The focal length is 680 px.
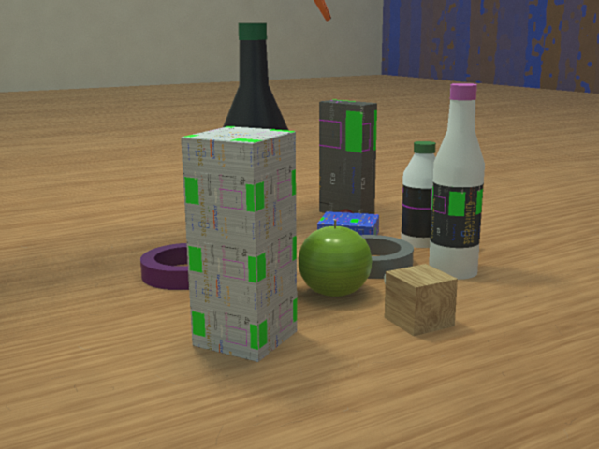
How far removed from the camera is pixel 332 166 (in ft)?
3.612

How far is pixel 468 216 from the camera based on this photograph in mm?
811

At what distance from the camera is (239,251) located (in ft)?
1.990

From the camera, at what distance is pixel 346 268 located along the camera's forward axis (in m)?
0.742

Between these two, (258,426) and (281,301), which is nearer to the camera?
(258,426)

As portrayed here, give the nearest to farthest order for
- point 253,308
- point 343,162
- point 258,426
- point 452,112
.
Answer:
point 258,426, point 253,308, point 452,112, point 343,162

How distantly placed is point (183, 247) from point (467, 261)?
35.8cm

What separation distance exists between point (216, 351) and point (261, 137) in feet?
0.682

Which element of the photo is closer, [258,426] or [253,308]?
[258,426]

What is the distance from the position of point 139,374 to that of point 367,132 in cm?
58.2

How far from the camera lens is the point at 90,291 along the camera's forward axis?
0.802m

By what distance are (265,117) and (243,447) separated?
0.349 meters

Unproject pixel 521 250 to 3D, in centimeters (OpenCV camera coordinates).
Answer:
(30.6, 3.5, 93.9)

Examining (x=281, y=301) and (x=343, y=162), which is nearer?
(x=281, y=301)

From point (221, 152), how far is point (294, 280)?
0.156 metres

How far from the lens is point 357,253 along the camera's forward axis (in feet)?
2.453

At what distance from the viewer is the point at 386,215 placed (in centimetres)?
111.8

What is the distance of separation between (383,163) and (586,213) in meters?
0.529

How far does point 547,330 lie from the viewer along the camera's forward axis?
0.690 meters

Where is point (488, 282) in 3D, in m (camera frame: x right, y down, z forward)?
(0.226, 0.070, 0.820)

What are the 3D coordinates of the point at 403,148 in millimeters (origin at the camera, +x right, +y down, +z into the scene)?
(266, -195, 1745)

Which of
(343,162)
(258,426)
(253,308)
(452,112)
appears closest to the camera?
(258,426)

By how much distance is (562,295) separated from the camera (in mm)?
781
